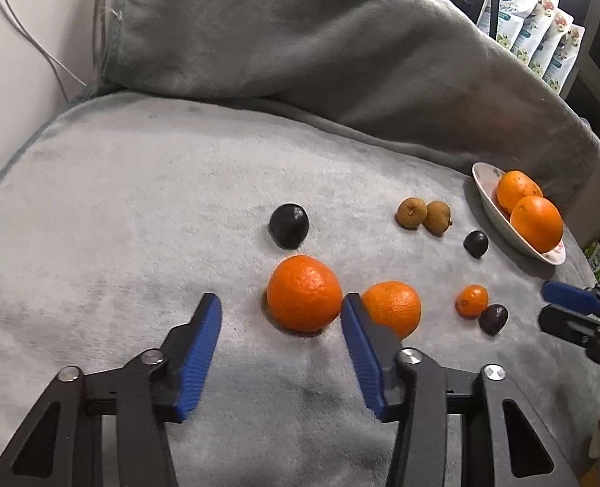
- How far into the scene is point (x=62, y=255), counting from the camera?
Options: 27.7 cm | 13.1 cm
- 13.1 cm
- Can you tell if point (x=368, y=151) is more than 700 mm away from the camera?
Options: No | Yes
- No
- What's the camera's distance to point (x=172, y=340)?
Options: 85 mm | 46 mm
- 85 mm
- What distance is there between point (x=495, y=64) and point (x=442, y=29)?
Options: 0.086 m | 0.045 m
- 0.086 m
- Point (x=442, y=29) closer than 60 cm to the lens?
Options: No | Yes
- Yes
